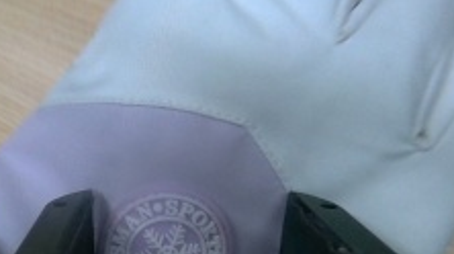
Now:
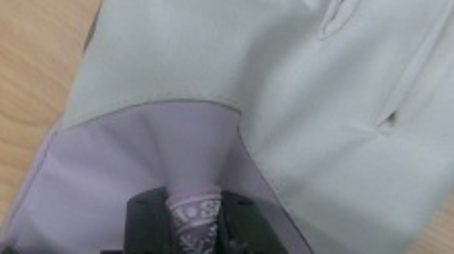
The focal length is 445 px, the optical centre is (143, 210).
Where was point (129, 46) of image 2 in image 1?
out of view
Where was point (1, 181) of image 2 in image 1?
out of view
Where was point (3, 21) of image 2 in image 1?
out of view
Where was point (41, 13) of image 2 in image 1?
out of view
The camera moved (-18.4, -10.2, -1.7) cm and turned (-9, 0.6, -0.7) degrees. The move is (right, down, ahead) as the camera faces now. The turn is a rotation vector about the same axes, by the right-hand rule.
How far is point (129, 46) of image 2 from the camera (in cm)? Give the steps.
Same point in image 1: out of view, so can't triangulate
Depth by eye ≈ 10.2 cm
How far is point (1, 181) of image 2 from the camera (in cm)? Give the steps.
Same point in image 1: out of view, so can't triangulate
Depth by eye ≈ 18.2 cm
